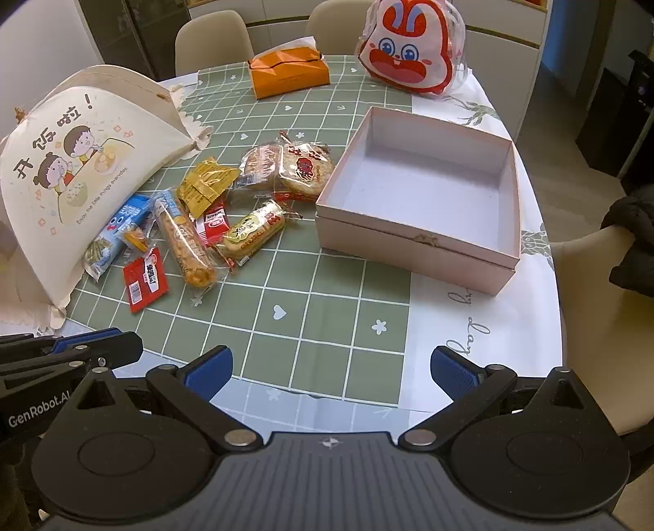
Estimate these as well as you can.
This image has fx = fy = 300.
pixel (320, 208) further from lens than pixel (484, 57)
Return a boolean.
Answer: False
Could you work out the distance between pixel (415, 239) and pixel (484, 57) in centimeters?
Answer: 132.0 cm
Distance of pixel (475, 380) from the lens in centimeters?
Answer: 8.7 cm
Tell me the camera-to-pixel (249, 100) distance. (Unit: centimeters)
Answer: 54.1 cm
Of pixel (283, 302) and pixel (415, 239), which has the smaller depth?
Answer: Pixel (415, 239)
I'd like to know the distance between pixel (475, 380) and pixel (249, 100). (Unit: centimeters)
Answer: 63.9 cm
